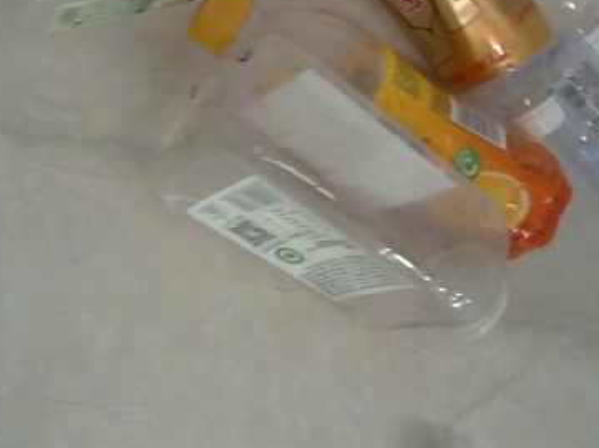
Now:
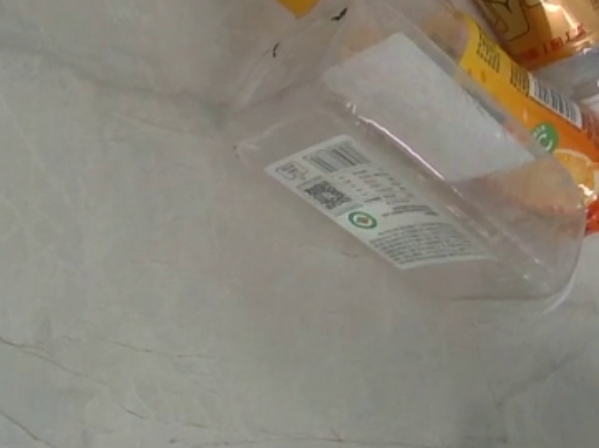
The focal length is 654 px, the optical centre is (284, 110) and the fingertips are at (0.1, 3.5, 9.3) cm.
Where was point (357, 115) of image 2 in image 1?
[266, 157]
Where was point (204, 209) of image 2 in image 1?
[131, 254]
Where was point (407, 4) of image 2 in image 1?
[318, 40]
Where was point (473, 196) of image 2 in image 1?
[392, 228]
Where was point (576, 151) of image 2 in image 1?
[502, 173]
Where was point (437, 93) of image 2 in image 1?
[351, 128]
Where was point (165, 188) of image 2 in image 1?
[89, 235]
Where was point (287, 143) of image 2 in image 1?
[206, 184]
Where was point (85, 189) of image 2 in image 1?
[5, 243]
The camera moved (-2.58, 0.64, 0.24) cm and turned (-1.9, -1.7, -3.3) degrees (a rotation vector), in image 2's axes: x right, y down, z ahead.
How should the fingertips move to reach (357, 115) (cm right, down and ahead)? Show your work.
In image 1: (266, 157)
Lens distortion: small
Corrected for the turn = (266, 157) rotated by (1.9, 1.7, 3.3) degrees = (283, 135)
Disparity in x = 283 − 357 = -74 px
Pixels from centre = 283 − 284 = -1 px
Depth = (focal length × move right − pixels from centre × move ahead) / disparity = (654 × (-2.58) − (-1) × 0.24) / (-74) = (-1687.32 − (-0.24)) / (-74) = -1687.08 / (-74) = 22.8 cm
Right of the camera = (x − centre x) × depth / focal length = (357 − 284) × 22.8 / 654 = 2.5 cm
Down from the camera = (y − centre y) × depth / focal length = (115 − 110) × 22.8 / 654 = 0.2 cm
Offset = (right, down, depth) − fingertips = (2.5, 0.2, 22.8) − (0.1, 3.5, 9.3) = (2.4, -3.3, 13.5) cm
Would closing now pinch that exact spot? no
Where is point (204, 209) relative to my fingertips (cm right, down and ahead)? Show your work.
In image 1: (131, 254)
Lens distortion: small
Corrected for the turn = (131, 254) rotated by (1.9, 1.7, 3.3) degrees = (145, 222)
Disparity in x = 145 − 204 = -59 px
Pixels from centre = 145 − 284 = -139 px
Depth = (focal length × move right − pixels from centre × move ahead) / disparity = (654 × (-2.58) − (-139) × 0.24) / (-59) = (-1687.32 − (-33.36)) / (-59) = -1653.96 / (-59) = 28.0 cm
Right of the camera = (x − centre x) × depth / focal length = (204 − 284) × 28.0 / 654 = -3.4 cm
Down from the camera = (y − centre y) × depth / focal length = (209 − 110) × 28.0 / 654 = 4.2 cm
Offset = (right, down, depth) − fingertips = (-3.4, 4.2, 28.0) − (0.1, 3.5, 9.3) = (-3.5, 0.7, 18.7) cm
Would closing now pinch that exact spot? no
